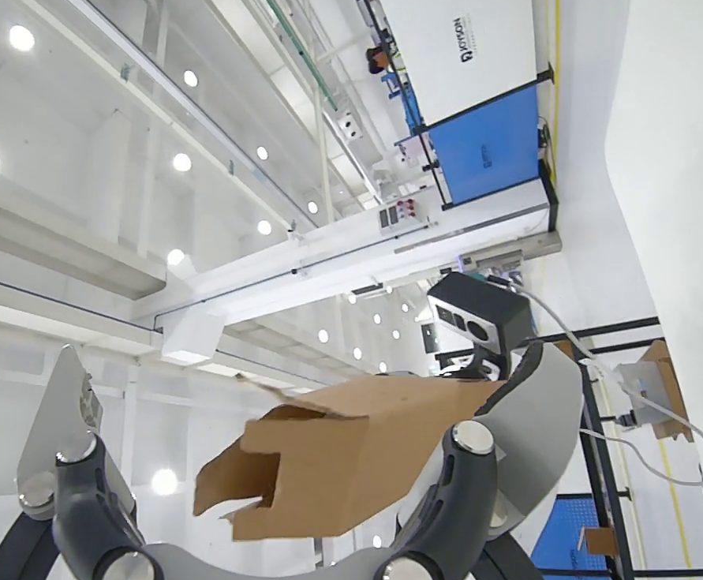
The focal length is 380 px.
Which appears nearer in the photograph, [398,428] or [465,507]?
[465,507]

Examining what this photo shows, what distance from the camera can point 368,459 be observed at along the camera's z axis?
20.0 cm

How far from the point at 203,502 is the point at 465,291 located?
8.60 inches

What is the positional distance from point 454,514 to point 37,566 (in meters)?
0.082

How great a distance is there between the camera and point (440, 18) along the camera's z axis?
2812 millimetres

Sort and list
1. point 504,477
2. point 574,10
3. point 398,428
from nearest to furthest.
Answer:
point 504,477, point 398,428, point 574,10

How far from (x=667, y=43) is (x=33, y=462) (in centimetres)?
49.3

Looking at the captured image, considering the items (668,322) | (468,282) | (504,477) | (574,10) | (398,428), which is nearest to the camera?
(504,477)

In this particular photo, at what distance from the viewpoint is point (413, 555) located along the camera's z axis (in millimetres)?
60

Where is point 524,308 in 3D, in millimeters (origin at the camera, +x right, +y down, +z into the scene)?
(105, 13, 255)

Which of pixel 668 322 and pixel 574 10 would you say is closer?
pixel 668 322

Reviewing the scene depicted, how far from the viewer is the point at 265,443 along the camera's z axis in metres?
0.198

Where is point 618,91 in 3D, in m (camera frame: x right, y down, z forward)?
(0.299, -0.223, 0.476)

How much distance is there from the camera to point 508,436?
9.4 cm

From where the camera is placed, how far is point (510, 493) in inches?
3.46

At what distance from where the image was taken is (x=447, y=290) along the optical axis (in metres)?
0.287

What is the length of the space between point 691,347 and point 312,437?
0.458 metres

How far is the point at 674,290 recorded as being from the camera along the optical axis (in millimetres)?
455

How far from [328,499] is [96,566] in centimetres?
16.2

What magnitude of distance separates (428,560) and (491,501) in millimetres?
22

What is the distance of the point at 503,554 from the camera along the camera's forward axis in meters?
0.082

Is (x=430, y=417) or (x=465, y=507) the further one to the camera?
(x=430, y=417)

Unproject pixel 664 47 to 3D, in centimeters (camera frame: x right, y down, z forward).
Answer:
(26.2, -20.3, 35.2)
